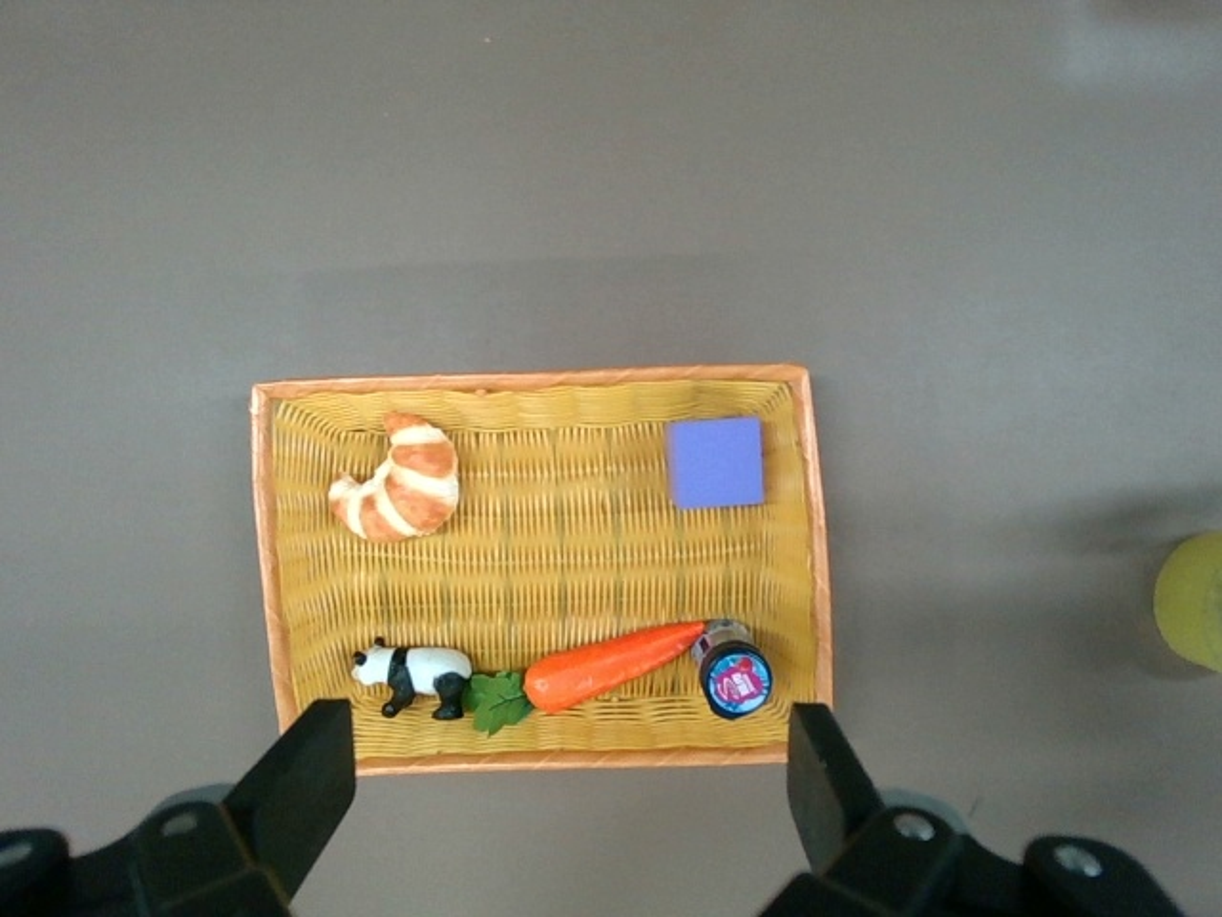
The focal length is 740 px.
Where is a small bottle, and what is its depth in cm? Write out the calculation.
Position in the image: (736, 677)
Edge pixels: (702, 681), (758, 653)
Size in the image = √((758 - 702)² + (681 - 653)²) = 63 px
Actual size ≈ 4.2 cm
Depth = focal length · actual size / size in the image = 740 · 4.2 / 63 = 49.3 cm
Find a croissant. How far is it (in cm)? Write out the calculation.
Position in the image: (409, 497)
Edge pixels: (362, 536), (443, 435)
Size in the image = √((443 - 362)² + (536 - 435)²) = 129 px
Actual size ≈ 9.5 cm
Depth = focal length · actual size / size in the image = 740 · 9.5 / 129 = 54.5 cm
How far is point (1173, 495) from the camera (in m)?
0.584
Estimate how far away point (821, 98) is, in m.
0.574
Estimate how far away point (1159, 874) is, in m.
0.594
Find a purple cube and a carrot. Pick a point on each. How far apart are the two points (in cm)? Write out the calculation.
Purple cube: at (715, 457), depth ≈ 51.4 cm
Carrot: at (569, 677), depth ≈ 55.0 cm
Offset in the image plane ≈ 19.2 cm
Depth offset = 55.0 - 51.4 = 3.6 cm
Total distance = √(offset in the image plane² + depth offset²) = √(19.2² + 3.6²) = 19.5 cm
